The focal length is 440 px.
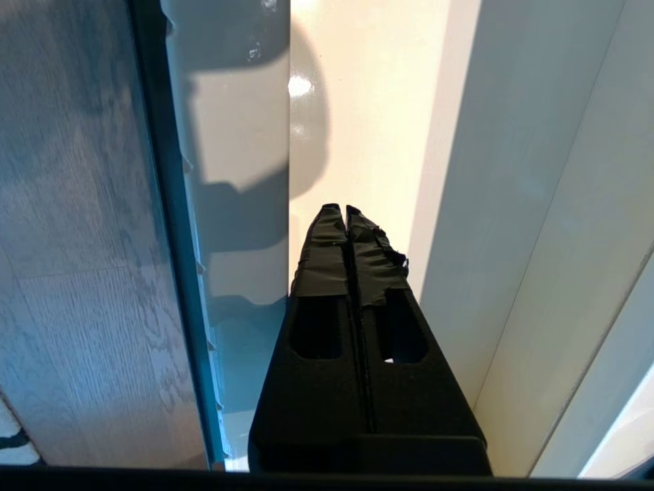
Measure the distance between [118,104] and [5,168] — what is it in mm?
138

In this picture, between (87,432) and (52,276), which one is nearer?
(52,276)

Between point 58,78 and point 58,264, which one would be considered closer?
point 58,78

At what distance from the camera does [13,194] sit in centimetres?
45.4

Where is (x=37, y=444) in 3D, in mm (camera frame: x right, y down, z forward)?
(-450, 309, 653)

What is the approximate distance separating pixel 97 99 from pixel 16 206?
153 millimetres

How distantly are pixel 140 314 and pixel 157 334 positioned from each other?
43 millimetres

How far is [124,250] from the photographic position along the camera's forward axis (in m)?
0.53

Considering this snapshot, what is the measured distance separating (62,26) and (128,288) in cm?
30.8

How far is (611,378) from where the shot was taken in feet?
0.56

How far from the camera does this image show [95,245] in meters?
0.51

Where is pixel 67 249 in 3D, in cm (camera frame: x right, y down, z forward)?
(-31.0, 0.4, 50.5)

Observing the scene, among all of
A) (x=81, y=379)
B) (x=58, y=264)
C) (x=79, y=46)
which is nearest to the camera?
(x=79, y=46)

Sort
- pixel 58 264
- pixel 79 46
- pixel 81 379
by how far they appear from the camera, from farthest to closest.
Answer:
pixel 81 379
pixel 58 264
pixel 79 46

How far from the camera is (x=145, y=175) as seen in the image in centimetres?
48.7

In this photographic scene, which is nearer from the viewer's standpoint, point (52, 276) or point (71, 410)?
point (52, 276)

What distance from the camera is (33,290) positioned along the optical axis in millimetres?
521

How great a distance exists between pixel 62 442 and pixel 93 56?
0.59 metres

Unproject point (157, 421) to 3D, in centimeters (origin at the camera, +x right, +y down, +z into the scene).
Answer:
(-27.9, 29.0, 70.7)

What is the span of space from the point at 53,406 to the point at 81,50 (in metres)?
0.51

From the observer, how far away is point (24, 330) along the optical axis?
0.55 m

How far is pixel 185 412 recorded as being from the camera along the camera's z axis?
71.7 centimetres

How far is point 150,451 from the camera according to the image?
743 mm
